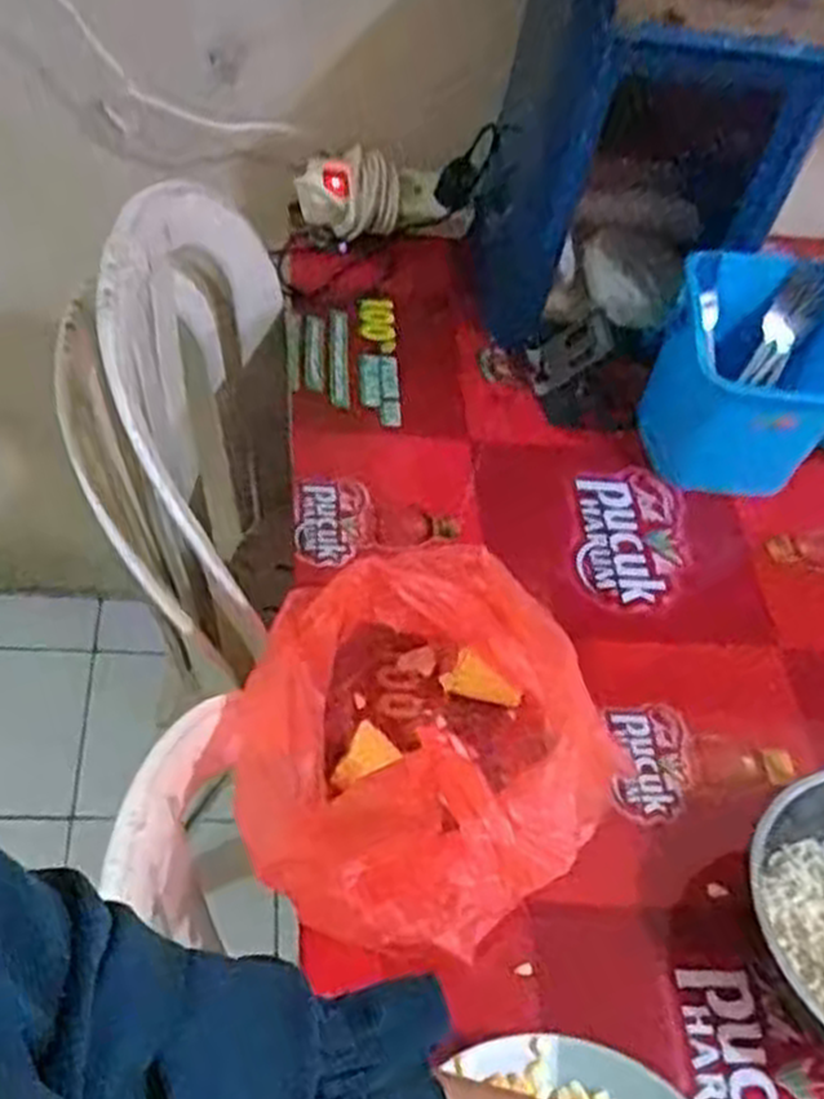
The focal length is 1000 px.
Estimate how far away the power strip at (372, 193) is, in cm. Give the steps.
Opposite edges: (297, 203), (440, 174)
True span ≈ 14.9 cm
Apparent span = √((440 − 297)² + (203 − 174)²) = 146 px
Distance from the camera = focal length × true span / apparent span = 1000 × 14.9 / 146 = 102.1 cm
